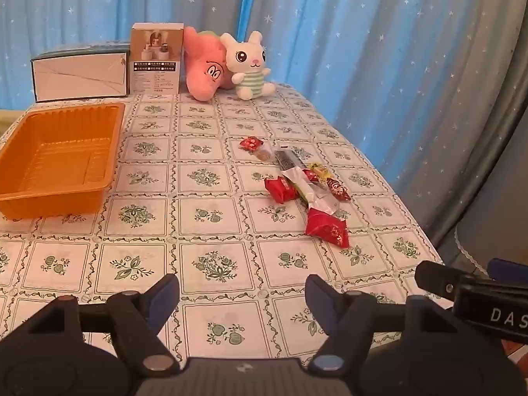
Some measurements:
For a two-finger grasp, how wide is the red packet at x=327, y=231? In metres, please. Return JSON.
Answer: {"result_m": 0.038}
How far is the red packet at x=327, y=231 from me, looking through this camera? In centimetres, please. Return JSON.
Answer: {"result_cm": 39.6}
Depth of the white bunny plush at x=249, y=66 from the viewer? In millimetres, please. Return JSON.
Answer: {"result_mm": 694}
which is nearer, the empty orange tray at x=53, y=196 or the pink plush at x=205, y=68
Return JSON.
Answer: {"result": "empty orange tray"}
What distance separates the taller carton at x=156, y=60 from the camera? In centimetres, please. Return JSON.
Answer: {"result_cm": 65.5}
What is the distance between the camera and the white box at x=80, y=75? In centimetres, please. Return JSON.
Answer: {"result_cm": 60.7}
